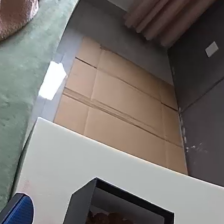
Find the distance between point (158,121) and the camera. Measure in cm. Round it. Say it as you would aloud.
one hundred eighteen centimetres
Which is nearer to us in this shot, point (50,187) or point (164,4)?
point (50,187)
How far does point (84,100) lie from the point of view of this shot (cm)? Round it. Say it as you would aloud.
ninety-nine centimetres
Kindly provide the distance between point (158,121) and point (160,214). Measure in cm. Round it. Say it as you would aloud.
ninety-seven centimetres
